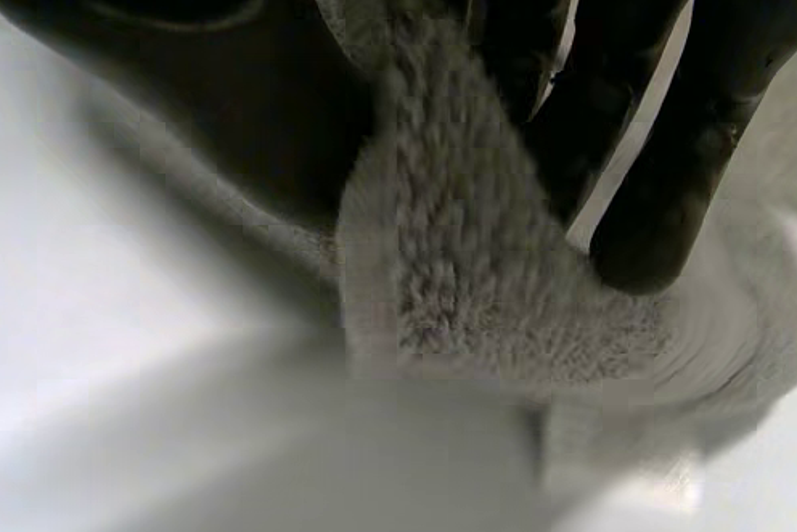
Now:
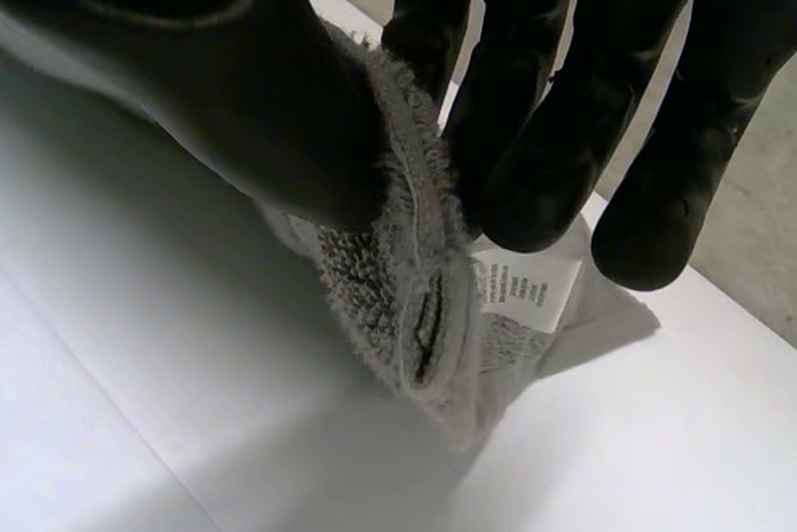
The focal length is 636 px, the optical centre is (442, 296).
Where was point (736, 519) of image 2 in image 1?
out of view
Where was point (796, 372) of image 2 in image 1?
out of view
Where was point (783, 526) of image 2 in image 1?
out of view
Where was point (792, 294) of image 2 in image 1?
out of view
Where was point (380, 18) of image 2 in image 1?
hidden
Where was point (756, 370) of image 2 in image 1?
out of view
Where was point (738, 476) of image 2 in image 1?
out of view
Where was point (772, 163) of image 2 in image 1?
out of view
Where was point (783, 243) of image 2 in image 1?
out of view
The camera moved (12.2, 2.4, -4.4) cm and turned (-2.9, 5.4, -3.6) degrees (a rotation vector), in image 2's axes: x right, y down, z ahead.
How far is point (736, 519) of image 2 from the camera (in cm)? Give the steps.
Same point in image 1: out of view, so can't triangulate
Depth by eye ≈ 38.5 cm
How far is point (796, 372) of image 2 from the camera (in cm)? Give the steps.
Same point in image 1: out of view, so can't triangulate
Depth by eye ≈ 54.1 cm
